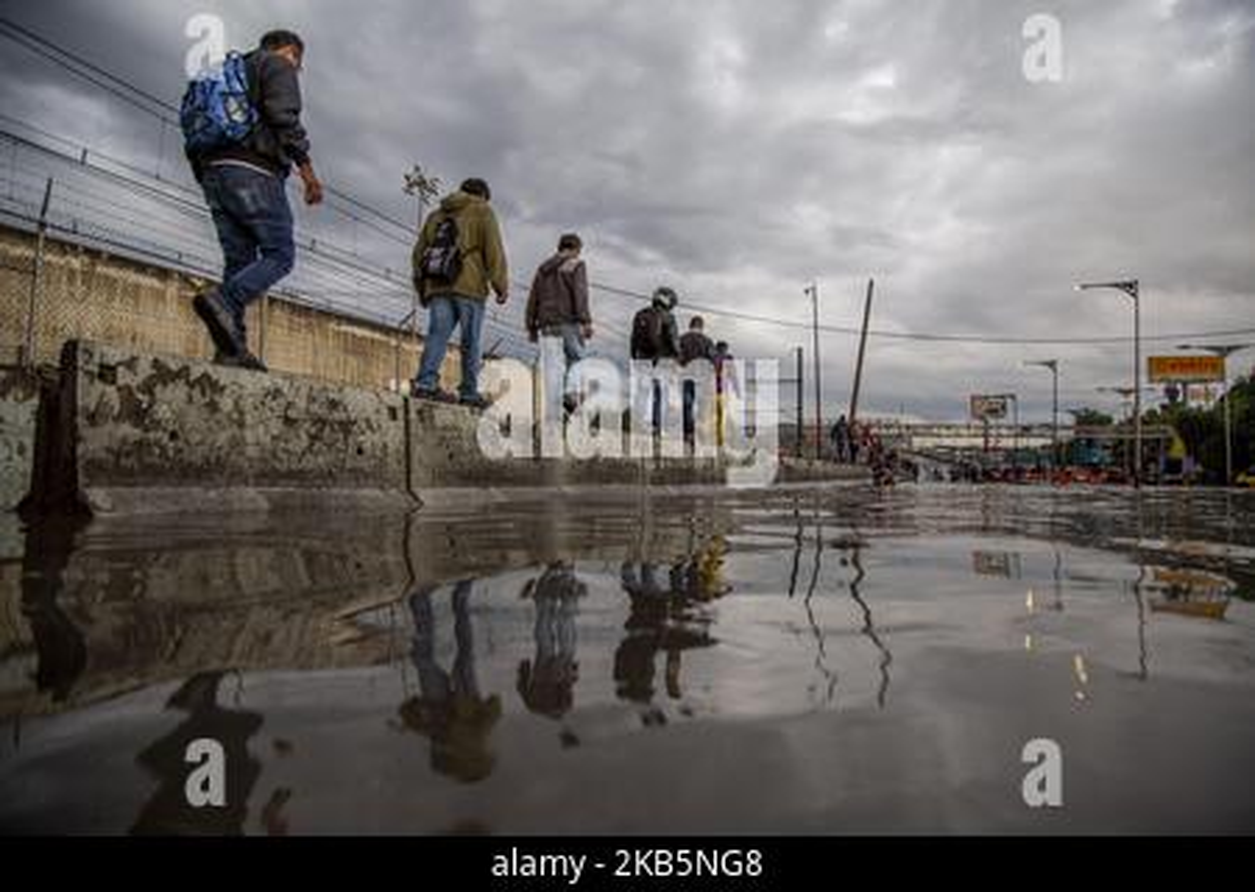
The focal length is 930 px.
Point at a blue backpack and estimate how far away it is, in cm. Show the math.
Pixel: (218, 107)
Edges: (199, 154), (238, 54)
Span in pixels = sqrt((238 - 199)^2 + (154 - 54)^2) = 107 px
Real span ≈ 53.9 cm
Distance from the camera = focal length * real span / span in pixels = 930 * 53.9 / 107 = 468.5 cm
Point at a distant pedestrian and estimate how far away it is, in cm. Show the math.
Pixel: (249, 179)
Edges: (235, 363), (266, 34)
Span in pixels = sqrt((266 - 235)^2 + (363 - 34)^2) = 330 px
Real span ≈ 169.5 cm
Distance from the camera = focal length * real span / span in pixels = 930 * 169.5 / 330 = 477.7 cm
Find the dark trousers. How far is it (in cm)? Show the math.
Pixel: (249, 232)
Edges: (241, 165), (244, 341)
Span in pixels = sqrt((244 - 241)^2 + (341 - 165)^2) = 176 px
Real span ≈ 91.8 cm
Distance from the camera = focal length * real span / span in pixels = 930 * 91.8 / 176 = 485.1 cm
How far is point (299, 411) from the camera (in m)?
4.93
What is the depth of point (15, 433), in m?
3.90
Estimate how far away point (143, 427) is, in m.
4.12
